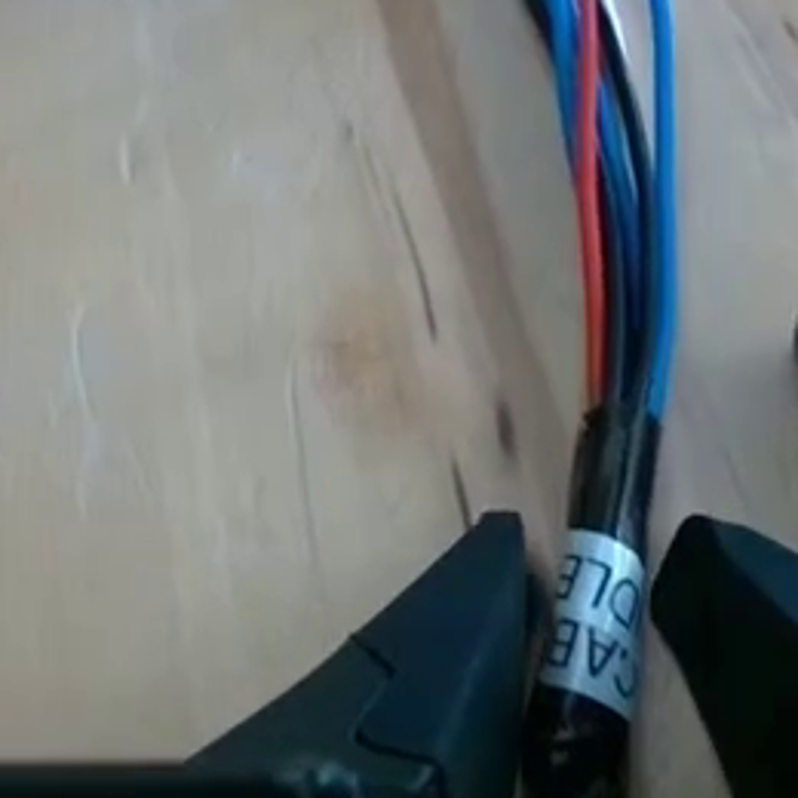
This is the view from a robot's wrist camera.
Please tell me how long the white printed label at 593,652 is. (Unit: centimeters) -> 1.5 cm.
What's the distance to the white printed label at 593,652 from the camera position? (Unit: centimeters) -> 9.6 cm.
